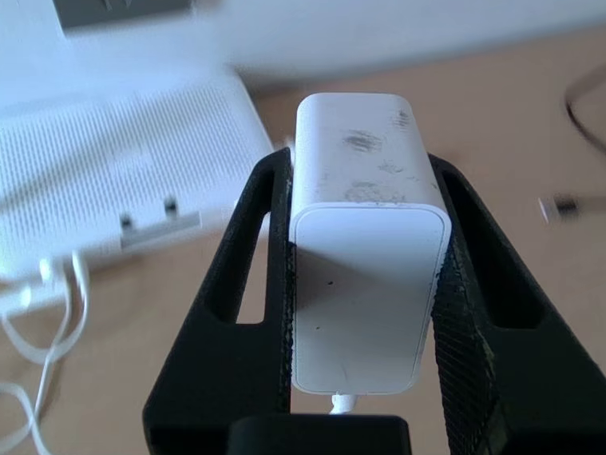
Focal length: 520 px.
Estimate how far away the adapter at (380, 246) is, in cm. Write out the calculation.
Actual size ≈ 3.0 cm
Endpoints: (295, 246), (448, 246)
Apparent size = 448 - 295 = 153 px
Depth = focal length × actual size / apparent size = 520 × 3.0 / 153 = 10.2 cm
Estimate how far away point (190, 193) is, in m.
0.377
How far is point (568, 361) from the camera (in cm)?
7.8
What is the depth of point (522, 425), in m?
0.068
